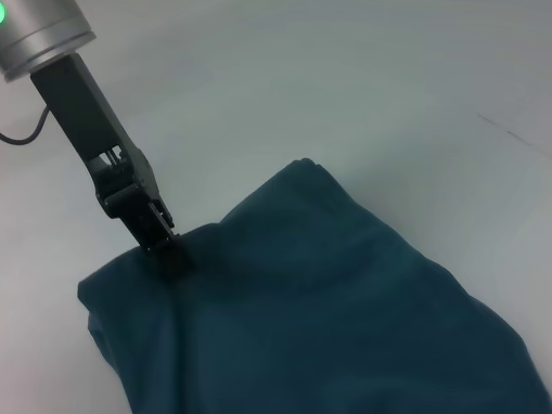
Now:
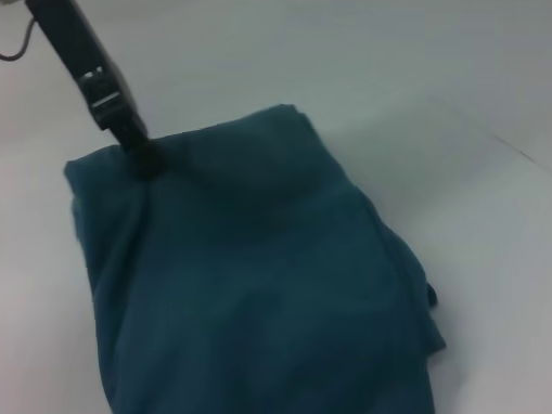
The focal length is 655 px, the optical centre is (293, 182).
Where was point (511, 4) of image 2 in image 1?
out of view
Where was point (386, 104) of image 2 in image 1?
[375, 89]
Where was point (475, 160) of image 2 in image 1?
[463, 140]
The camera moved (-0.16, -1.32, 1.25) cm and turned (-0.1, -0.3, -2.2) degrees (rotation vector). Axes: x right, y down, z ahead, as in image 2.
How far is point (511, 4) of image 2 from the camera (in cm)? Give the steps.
Match in image 1: out of view, so can't triangulate
Depth by eye ≈ 72.5 cm
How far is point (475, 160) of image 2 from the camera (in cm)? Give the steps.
Match in image 1: (463, 140)
Lens distortion: small
Corrected for the turn = (463, 140) rotated by (0.1, 0.3, 2.2) degrees = (468, 145)
Disparity in y = 145 - 160 = -15 px
Pixels from centre = 145 - 182 = -37 px
Depth = (focal length × move down - pixels from centre × move ahead) / disparity = (655 × (-1.32) - (-37) × 1.25) / (-15) = (-864.6 - (-46.25)) / (-15) = -818.35 / (-15) = 54.6 cm
